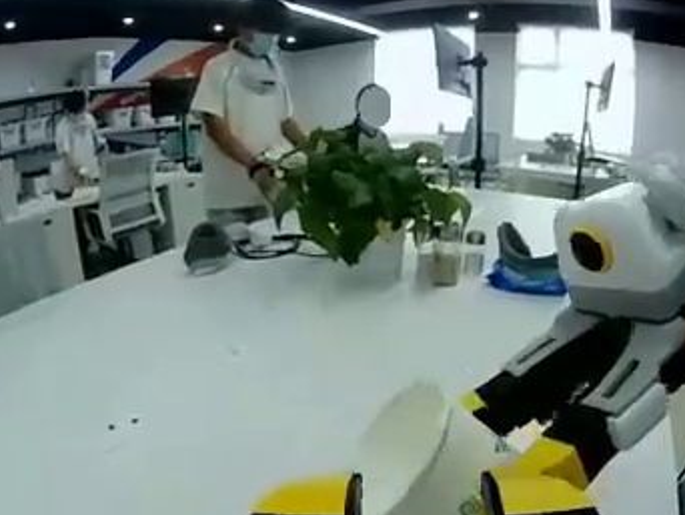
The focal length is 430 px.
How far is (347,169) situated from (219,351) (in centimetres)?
39.8

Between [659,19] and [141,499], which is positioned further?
[659,19]

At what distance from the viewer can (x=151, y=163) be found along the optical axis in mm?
2764

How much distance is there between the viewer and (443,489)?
5.56 inches

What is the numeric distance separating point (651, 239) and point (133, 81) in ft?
19.90

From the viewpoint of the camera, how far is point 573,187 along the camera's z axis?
116.70 inches

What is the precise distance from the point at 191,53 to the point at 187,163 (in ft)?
8.25

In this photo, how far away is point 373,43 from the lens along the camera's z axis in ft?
19.48

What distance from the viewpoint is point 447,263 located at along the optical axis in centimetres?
85.0

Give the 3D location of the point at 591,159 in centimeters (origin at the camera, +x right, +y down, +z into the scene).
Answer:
(182.6, -76.1, 271.3)

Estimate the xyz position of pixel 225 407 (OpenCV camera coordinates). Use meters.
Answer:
(-0.153, 0.185, 0.498)

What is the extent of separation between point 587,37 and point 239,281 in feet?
18.60

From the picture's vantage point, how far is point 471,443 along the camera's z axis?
0.504ft

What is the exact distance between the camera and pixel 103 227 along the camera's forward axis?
2.55m

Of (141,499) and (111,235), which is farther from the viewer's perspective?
(111,235)

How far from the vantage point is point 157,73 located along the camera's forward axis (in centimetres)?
512.4

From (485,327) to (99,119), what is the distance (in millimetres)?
5344

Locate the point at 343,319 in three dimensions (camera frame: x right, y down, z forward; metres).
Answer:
(0.001, 0.106, 0.724)

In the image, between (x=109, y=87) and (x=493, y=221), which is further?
(x=109, y=87)

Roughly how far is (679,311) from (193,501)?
42.5cm

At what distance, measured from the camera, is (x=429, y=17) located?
5.28m

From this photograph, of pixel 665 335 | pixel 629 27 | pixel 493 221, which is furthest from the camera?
pixel 629 27

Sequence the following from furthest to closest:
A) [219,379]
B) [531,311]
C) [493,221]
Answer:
[493,221]
[531,311]
[219,379]
